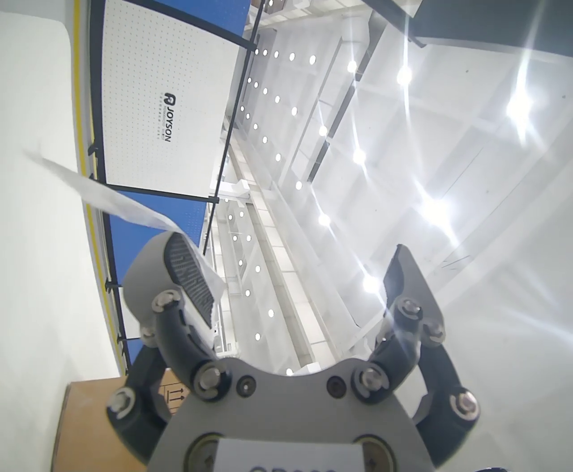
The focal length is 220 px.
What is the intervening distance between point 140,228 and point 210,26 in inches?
80.24

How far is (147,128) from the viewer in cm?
179.2

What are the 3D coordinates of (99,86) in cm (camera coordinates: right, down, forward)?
(-147.6, -113.4, 150.5)

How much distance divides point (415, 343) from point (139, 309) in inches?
4.00

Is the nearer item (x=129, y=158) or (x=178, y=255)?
(x=178, y=255)

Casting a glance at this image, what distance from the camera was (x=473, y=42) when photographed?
0.799 feet

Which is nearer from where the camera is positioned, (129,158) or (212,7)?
(212,7)

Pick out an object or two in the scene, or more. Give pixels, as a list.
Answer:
- tape strip (112, 201)

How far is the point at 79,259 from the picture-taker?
0.949 ft

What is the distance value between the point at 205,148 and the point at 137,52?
2.725 ft

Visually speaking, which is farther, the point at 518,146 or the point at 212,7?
the point at 518,146

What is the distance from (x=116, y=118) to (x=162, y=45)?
0.693m

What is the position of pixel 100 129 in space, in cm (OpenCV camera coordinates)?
(-160.9, -88.6, 168.9)

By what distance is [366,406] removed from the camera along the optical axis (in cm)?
5.4

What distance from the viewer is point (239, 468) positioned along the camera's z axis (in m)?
0.042

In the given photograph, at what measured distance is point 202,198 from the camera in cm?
239.3

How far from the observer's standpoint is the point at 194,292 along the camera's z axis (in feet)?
0.314

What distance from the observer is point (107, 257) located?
246.4 cm
